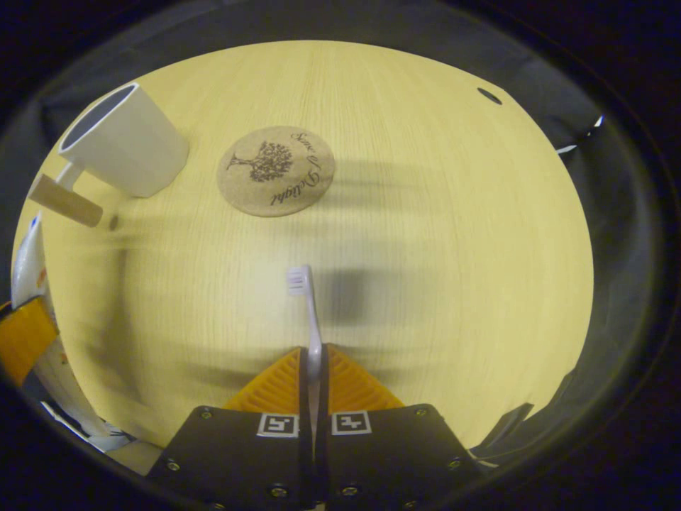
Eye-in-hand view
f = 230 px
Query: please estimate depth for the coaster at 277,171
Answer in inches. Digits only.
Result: 6.1
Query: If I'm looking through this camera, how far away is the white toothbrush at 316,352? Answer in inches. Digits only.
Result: 5.3
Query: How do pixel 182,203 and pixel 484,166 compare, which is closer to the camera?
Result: pixel 182,203
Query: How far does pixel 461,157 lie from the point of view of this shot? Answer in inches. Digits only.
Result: 7.3
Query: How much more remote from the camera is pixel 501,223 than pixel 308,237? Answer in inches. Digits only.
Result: 1.0
